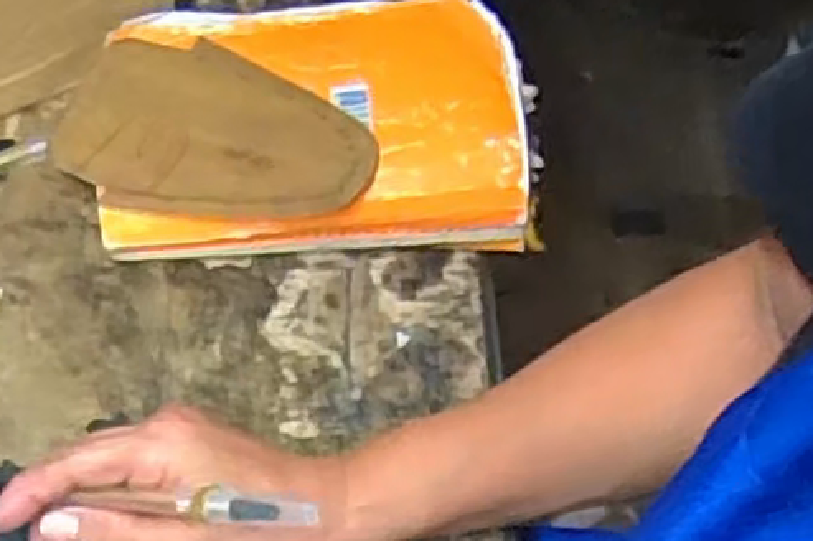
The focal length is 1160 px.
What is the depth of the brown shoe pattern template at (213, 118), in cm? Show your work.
Edges: (53, 130), (377, 151)
Actual size ~ 15.5 cm
Size in the image = sqrt((377 - 53)**2 + (151 - 130)**2) = 325 px
Depth = focal length * actual size / size in the image = 1160 * 15.5 / 325 = 55.3 cm
